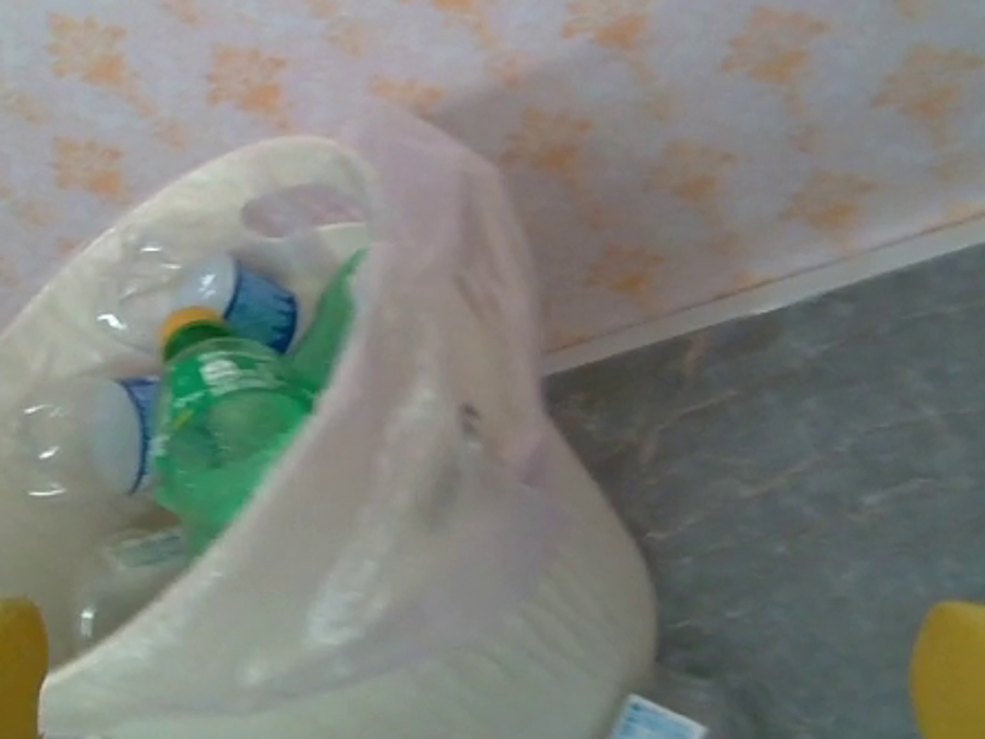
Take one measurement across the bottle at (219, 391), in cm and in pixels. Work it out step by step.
Physical size ≈ 6.2 cm
Opposite edges: (158, 478), (256, 342)
Apparent size = √((256 − 158)² + (478 − 342)²) = 168 px
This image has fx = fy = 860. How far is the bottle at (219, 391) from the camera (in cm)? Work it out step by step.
Depth = focal length × physical size ÷ apparent size = 860 × 6.2 ÷ 168 = 31.7 cm
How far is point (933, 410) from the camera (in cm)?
47.4
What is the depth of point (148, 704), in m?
0.252
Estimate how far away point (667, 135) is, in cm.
53.1
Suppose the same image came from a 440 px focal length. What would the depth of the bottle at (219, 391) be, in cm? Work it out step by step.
Depth = focal length × physical size ÷ apparent size = 440 × 6.2 ÷ 168 = 16.2 cm
